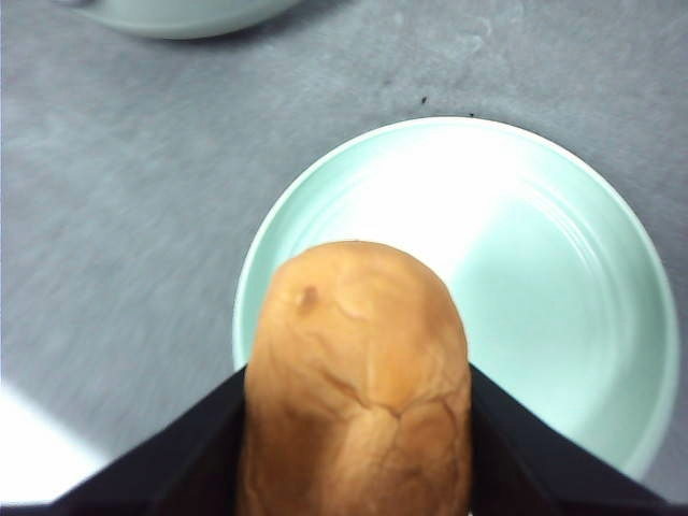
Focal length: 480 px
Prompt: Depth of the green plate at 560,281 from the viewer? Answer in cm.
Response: Maybe 24.4 cm.

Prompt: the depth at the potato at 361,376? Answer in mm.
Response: It's roughly 89 mm from the lens.

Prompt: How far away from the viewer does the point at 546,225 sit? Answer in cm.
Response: Depth: 25.0 cm.

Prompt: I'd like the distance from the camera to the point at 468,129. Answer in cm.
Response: It's roughly 24.7 cm from the lens.

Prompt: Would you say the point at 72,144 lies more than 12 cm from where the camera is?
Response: Yes.

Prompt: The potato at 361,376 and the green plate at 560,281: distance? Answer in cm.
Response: It's about 18.6 cm.

